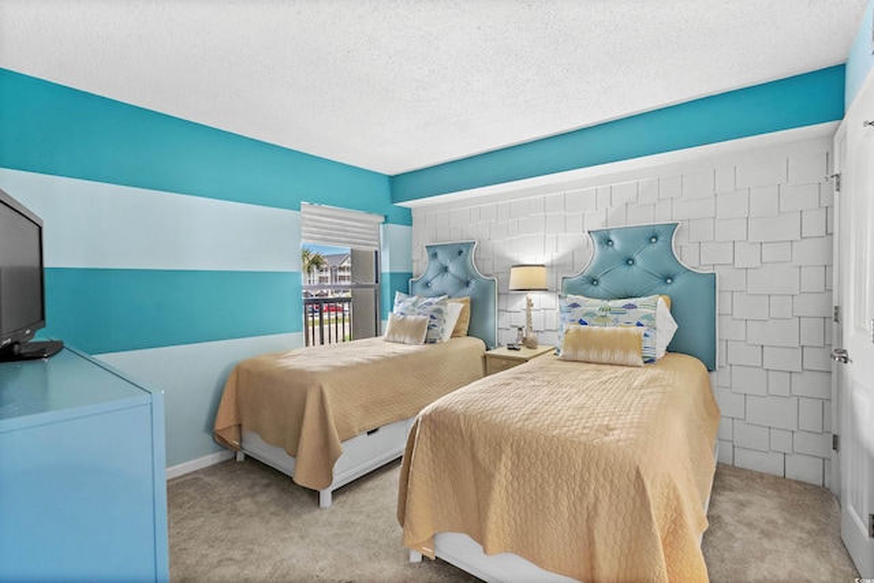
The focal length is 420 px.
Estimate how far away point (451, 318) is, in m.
3.709
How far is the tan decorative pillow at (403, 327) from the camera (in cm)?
345.6
